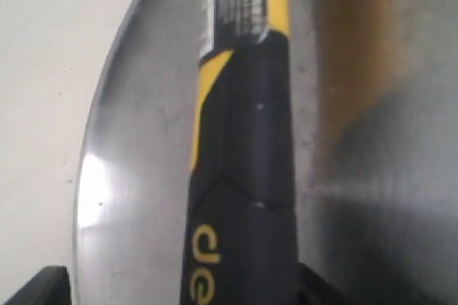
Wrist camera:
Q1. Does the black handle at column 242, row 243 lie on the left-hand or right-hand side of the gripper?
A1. Right

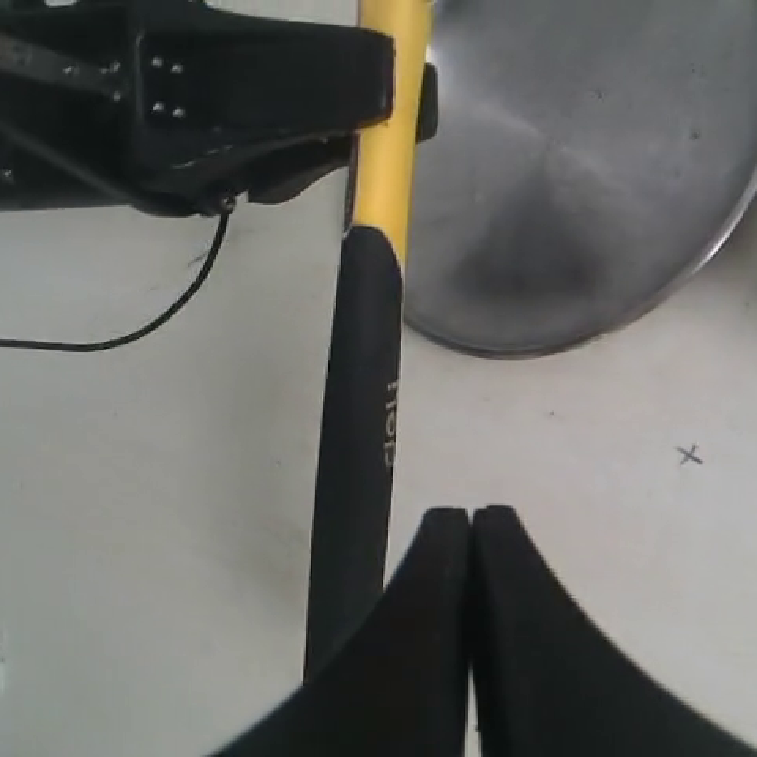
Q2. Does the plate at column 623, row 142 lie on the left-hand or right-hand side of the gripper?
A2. Right

